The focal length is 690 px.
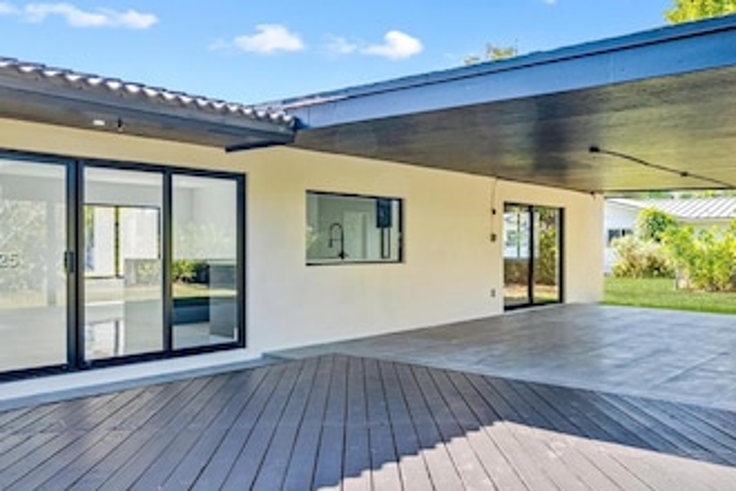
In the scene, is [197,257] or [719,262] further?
[719,262]

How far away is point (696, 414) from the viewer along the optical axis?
15.9 ft

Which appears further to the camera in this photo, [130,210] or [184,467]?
[130,210]

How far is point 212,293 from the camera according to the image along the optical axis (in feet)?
24.7

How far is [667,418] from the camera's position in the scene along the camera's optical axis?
4.75 m

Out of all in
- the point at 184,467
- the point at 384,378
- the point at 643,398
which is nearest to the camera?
the point at 184,467

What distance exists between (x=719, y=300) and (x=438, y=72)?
38.7ft

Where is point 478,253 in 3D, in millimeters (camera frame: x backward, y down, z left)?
(-10943, 133, -1802)

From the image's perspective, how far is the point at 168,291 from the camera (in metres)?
7.06

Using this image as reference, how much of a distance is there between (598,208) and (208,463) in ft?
38.1

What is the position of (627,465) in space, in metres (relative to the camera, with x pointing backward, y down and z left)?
(-3.78, 1.26, -1.49)

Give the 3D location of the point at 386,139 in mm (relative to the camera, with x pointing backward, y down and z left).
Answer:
(-7132, -1080, -222)

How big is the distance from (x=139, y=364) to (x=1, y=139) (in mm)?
2293

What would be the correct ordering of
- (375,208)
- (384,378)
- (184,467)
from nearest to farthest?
(184,467), (384,378), (375,208)

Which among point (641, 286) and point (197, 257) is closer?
point (197, 257)

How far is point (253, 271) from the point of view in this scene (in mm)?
7784

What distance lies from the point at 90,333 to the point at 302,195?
2818 millimetres

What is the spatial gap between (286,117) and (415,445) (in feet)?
11.2

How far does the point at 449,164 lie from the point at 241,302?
344 centimetres

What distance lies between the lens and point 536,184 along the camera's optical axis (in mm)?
12048

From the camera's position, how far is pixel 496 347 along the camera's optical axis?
808 centimetres

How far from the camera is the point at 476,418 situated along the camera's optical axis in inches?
193

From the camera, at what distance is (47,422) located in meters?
5.09
